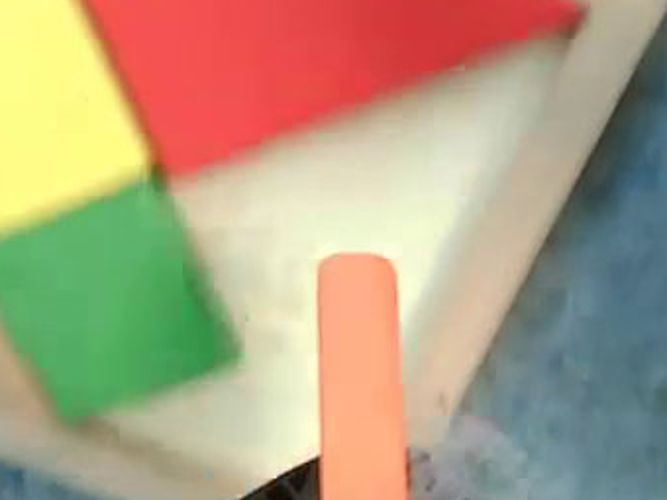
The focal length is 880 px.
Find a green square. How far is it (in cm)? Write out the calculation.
Position in the image: (99, 293)
Edge pixels: (68, 214), (143, 395)
Size in the image = sqrt((143 - 68)**2 + (395 - 214)**2) = 196 px
Actual size ~ 3.4 cm
Depth = focal length * actual size / size in the image = 880 * 3.4 / 196 = 15.3 cm
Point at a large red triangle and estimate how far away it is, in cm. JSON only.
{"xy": [259, 8], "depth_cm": 13.1}
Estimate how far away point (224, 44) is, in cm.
13.3
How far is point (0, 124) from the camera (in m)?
0.140
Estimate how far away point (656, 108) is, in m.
0.143
